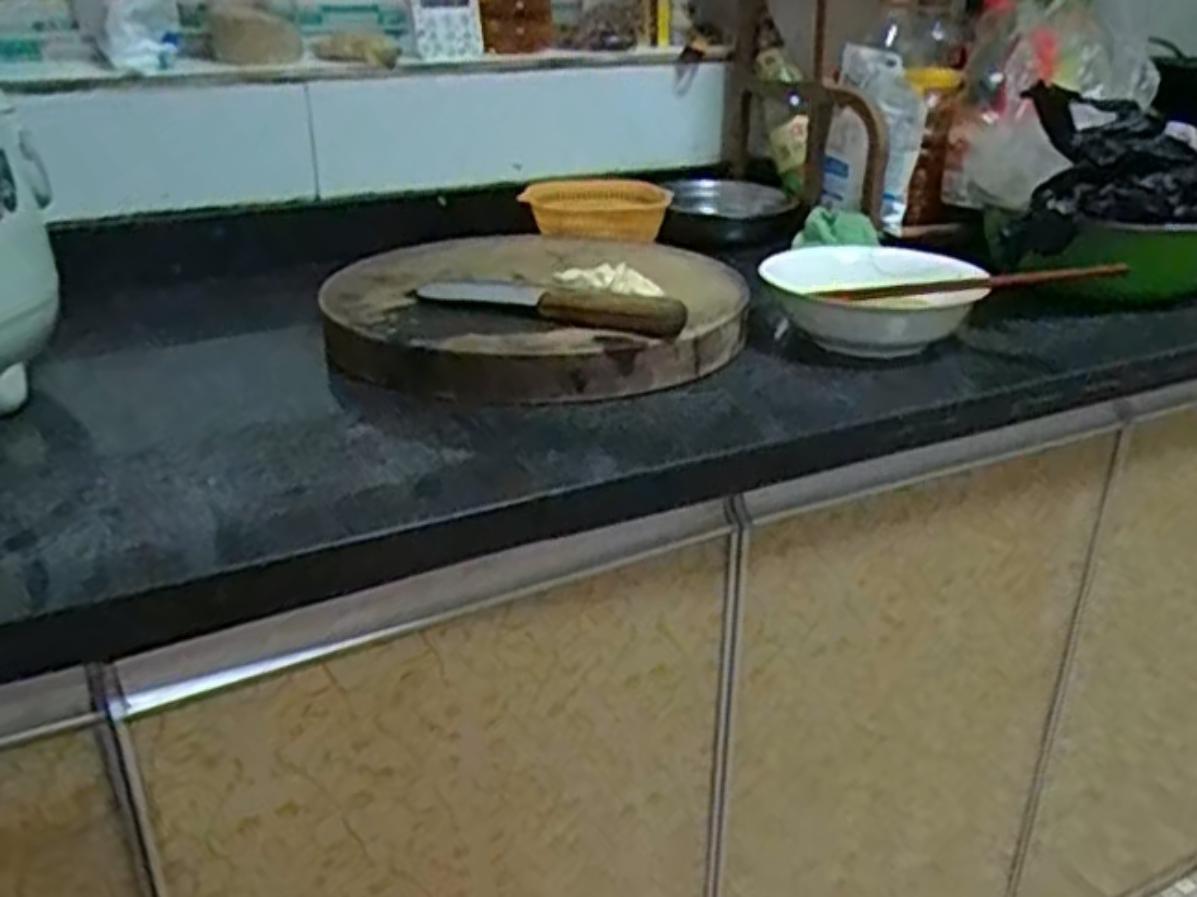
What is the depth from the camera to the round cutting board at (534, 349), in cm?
81.7
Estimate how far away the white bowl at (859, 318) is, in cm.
81.3
